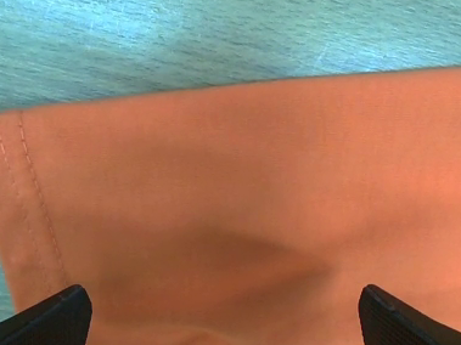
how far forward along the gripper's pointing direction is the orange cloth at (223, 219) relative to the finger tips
approximately 2.8 centimeters
